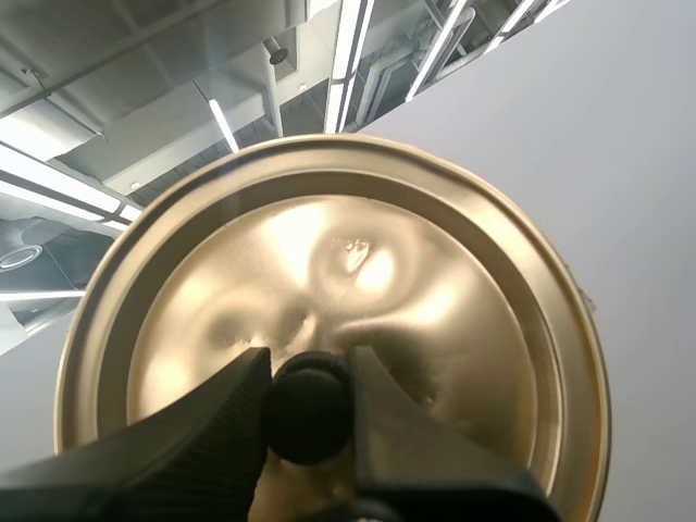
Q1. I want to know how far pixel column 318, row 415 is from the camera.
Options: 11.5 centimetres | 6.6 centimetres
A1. 11.5 centimetres

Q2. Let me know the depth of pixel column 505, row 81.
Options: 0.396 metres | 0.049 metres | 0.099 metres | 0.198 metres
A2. 0.396 metres

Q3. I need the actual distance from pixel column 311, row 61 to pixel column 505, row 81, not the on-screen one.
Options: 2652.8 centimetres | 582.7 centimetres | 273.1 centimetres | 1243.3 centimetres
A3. 273.1 centimetres

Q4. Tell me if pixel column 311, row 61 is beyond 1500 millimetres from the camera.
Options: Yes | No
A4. Yes

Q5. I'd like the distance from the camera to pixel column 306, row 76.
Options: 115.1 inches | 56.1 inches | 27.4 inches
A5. 115.1 inches

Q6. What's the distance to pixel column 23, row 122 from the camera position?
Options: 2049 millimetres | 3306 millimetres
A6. 2049 millimetres

